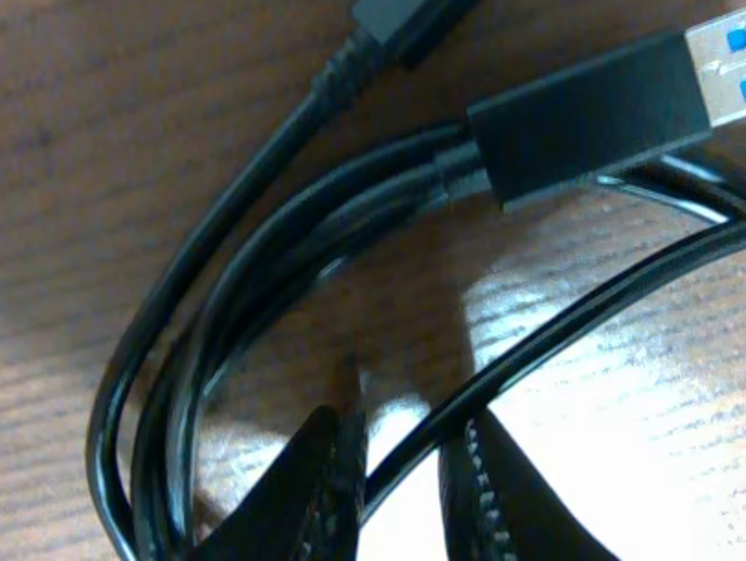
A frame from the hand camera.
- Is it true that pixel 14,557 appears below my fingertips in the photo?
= yes
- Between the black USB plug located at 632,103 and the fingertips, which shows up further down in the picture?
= the fingertips
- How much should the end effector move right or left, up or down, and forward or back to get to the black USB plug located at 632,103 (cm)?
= 2.9 right, then 5.4 up, then 0.2 forward
